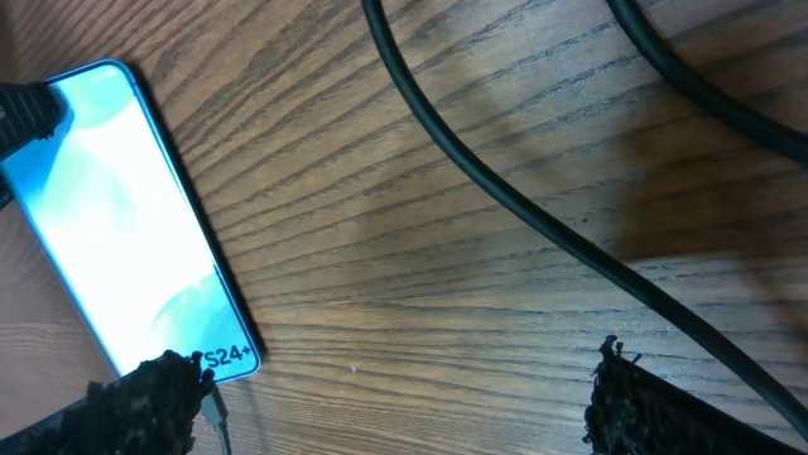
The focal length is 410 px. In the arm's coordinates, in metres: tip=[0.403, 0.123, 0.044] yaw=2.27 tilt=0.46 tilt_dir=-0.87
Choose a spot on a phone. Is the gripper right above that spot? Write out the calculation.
Phone: at (99, 185)
Going straight down, the gripper lands at: (470, 270)
Error right in the image ≈ -0.175 m
Error up in the image ≈ 0.008 m
Image right, in the arm's axes = (cos(yaw), sin(yaw)) = (cos(2.27), sin(2.27)) = (-0.644, 0.765)
Image up, in the arm's axes = (-sin(yaw), cos(yaw)) = (-0.765, -0.644)
Move = error right · image right + error up · image up = -0.175 · (-0.644, 0.765) + 0.008 · (-0.765, -0.644) = (0.107, -0.139) m
Target = tip + move = (0.403, 0.123) + (0.107, -0.139) = (0.510, -0.016) m
Length of the move = √(0.107² + (-0.139)²) = 0.175 m
Lined up (within 0.02 m)? 0.175 ≥ 0.02, so no
